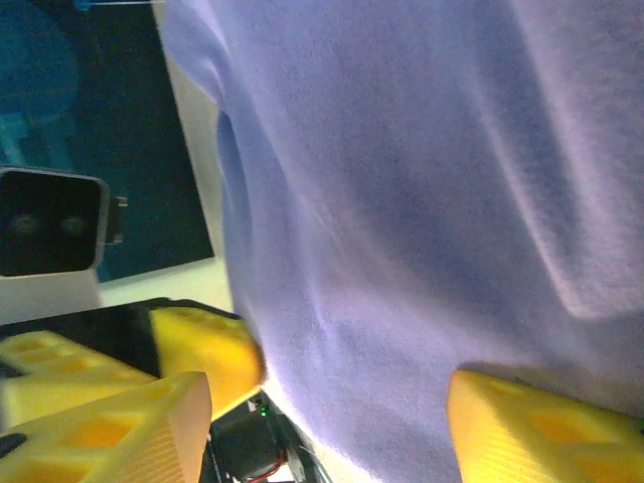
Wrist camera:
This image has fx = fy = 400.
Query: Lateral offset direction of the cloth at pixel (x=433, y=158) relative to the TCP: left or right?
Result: Right
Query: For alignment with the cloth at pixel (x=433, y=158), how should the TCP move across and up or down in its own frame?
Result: Right 2.3 centimetres, up 5.0 centimetres
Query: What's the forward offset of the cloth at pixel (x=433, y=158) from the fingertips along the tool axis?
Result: Approx. 2.1 centimetres
